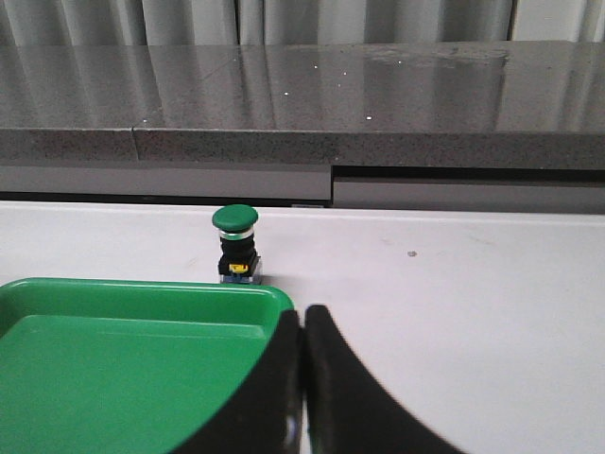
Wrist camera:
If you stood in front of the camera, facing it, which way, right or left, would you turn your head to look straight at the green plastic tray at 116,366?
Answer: Right
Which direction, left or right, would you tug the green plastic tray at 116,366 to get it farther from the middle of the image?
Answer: Left
